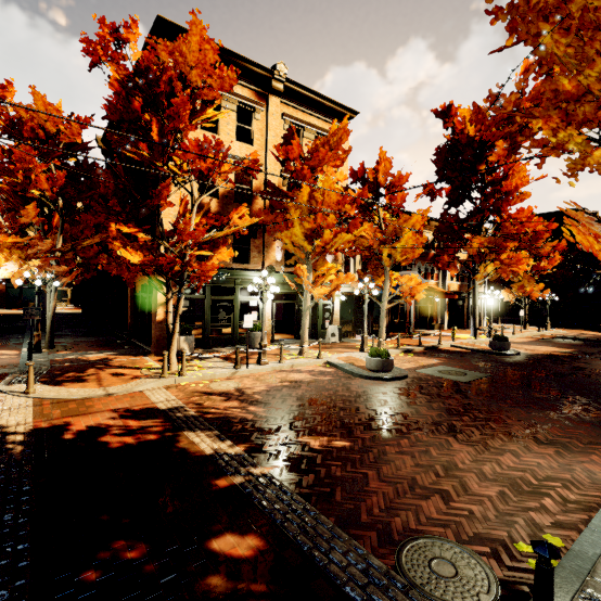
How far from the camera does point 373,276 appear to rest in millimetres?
19887

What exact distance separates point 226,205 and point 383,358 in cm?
1022

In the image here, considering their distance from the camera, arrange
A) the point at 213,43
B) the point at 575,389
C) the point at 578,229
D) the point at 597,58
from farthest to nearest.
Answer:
the point at 575,389
the point at 213,43
the point at 597,58
the point at 578,229

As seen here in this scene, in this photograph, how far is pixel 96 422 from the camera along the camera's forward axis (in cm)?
764

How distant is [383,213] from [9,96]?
17.9m

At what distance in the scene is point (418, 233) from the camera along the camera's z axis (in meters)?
17.9

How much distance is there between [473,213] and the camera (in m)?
25.4

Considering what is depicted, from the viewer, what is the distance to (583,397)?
1085cm

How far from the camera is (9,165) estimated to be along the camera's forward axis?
14.5 meters

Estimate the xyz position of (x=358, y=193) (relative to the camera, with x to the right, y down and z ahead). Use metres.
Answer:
(2.56, -4.72, 15.27)

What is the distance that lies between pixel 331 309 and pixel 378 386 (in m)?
10.2

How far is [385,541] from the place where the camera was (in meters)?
4.25

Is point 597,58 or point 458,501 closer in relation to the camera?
point 597,58

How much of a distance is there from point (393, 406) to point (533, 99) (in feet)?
24.1

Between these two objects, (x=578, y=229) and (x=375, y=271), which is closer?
(x=578, y=229)

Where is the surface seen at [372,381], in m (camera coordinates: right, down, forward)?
(2.50, 2.79, 12.07)

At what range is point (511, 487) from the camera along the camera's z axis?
219 inches

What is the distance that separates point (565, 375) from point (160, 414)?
14.9 metres

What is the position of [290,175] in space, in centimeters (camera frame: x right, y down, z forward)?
(-51, -626, 1725)

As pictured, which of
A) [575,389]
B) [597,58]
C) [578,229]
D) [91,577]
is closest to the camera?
[578,229]

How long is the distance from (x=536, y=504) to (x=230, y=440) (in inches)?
203

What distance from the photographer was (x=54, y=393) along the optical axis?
9.52 meters

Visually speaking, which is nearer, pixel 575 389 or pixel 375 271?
pixel 575 389
